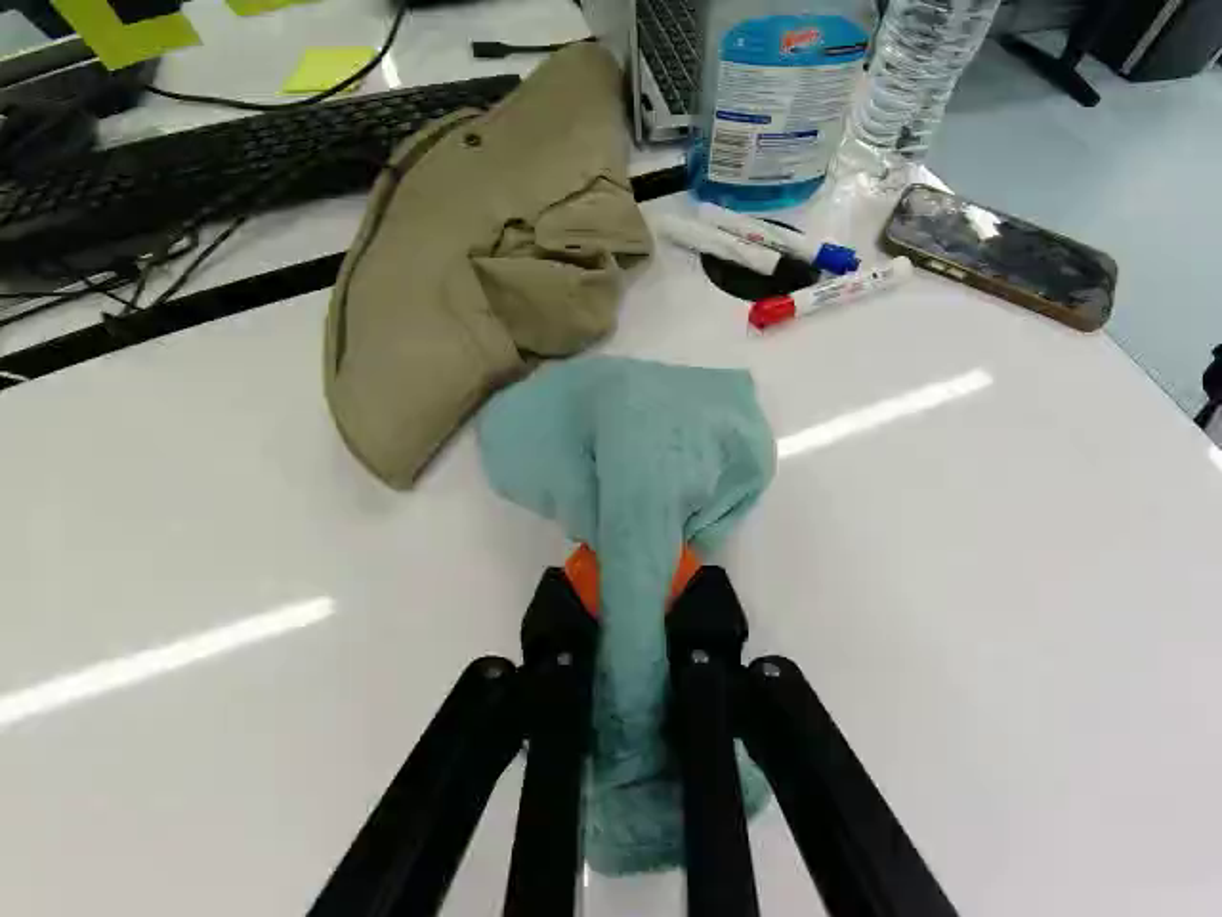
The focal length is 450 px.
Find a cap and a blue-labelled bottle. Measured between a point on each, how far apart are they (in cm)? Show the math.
Cap: pixel (487, 249), depth ≈ 29.7 cm
Blue-labelled bottle: pixel (779, 115), depth ≈ 30.1 cm
Offset across the image ≈ 21.5 cm
Depth offset = 30.1 − 29.7 = 0.4 cm
Total distance = √(offset across the image² + depth offset²) = √(21.5² + 0.4²) = 21.5 cm
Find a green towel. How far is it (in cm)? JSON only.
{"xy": [650, 449], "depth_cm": 13.6}
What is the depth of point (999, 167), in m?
1.67
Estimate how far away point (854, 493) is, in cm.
25.9
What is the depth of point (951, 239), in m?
0.33
